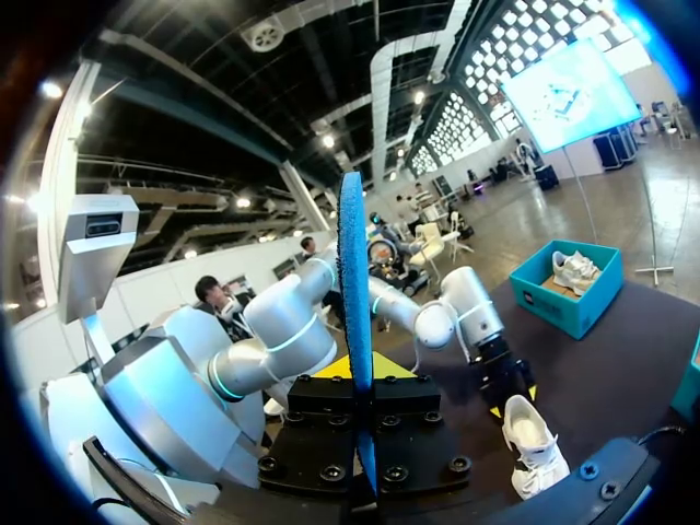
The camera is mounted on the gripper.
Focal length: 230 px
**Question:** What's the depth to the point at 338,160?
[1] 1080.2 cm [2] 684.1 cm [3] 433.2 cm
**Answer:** [2] 684.1 cm

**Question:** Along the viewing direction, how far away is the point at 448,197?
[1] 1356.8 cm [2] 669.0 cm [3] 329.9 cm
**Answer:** [2] 669.0 cm

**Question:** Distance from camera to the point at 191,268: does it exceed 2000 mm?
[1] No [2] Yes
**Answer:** [2] Yes

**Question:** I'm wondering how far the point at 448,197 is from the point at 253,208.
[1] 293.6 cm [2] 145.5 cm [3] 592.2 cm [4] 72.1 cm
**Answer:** [3] 592.2 cm

